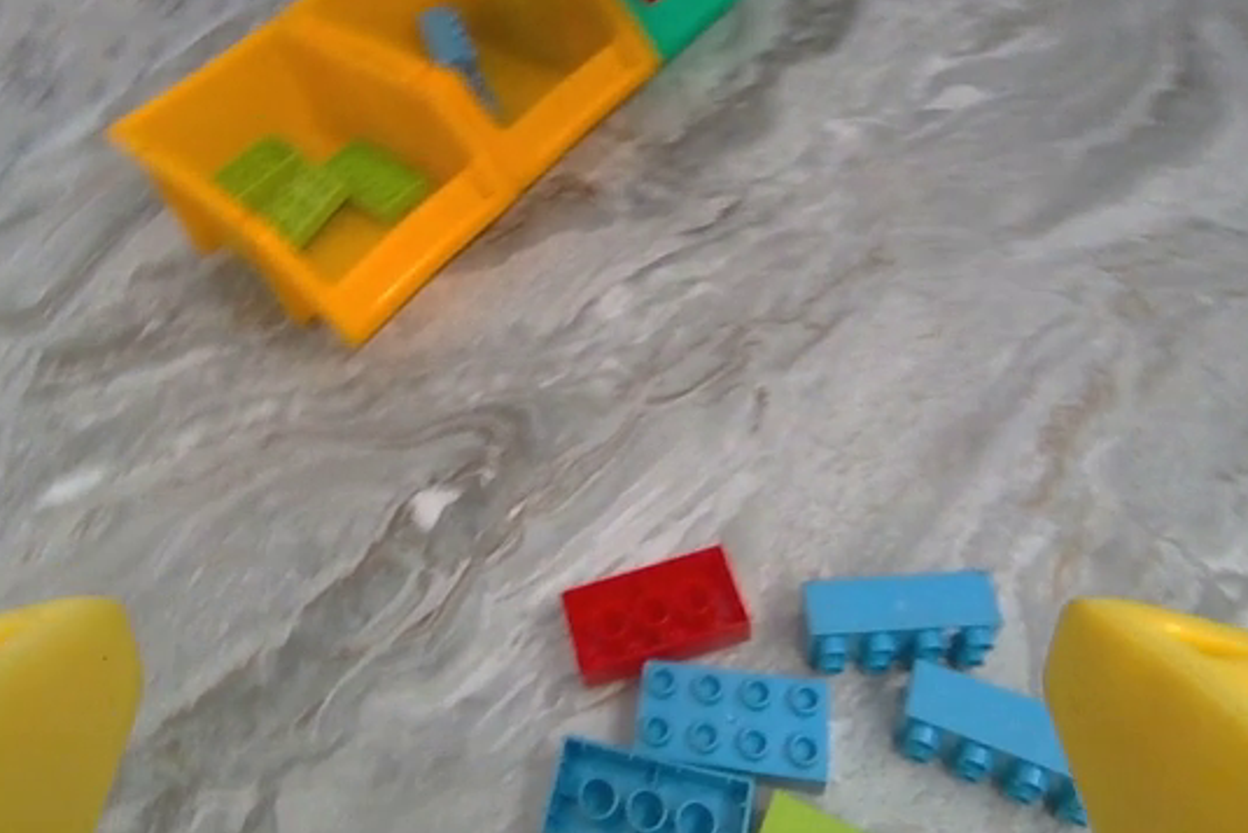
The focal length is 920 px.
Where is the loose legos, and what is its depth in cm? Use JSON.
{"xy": [733, 717], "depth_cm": 30.6}
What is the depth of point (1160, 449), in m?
0.365
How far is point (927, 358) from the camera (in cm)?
40.8
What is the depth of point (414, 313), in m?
0.468
